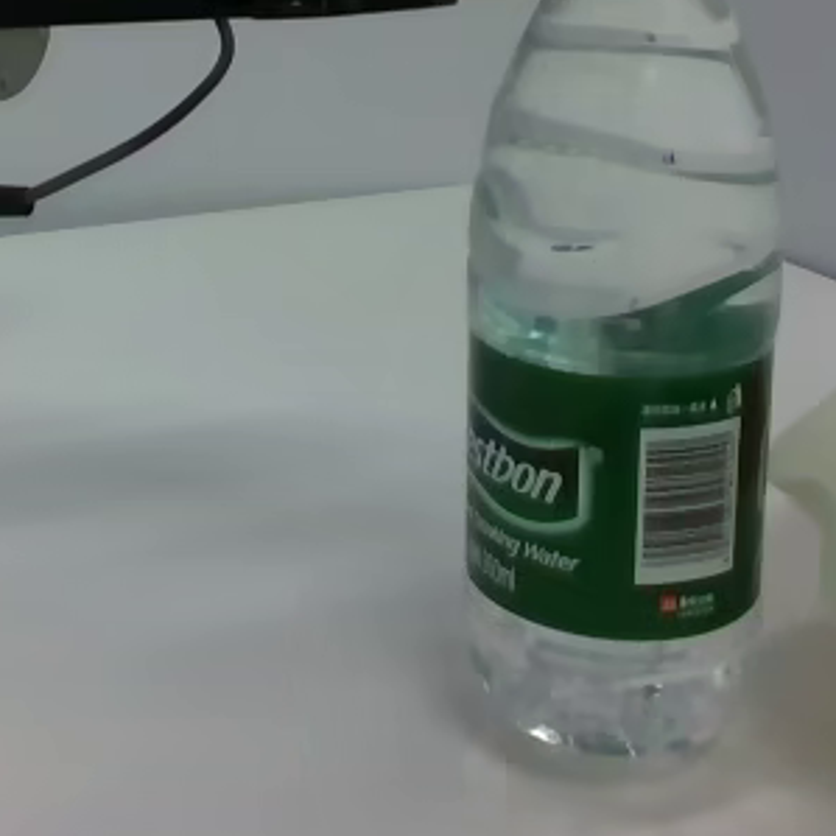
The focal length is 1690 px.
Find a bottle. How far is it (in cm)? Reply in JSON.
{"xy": [627, 208], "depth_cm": 30.1}
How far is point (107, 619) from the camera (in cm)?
40.2
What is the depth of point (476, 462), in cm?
32.6
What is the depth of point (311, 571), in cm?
42.6
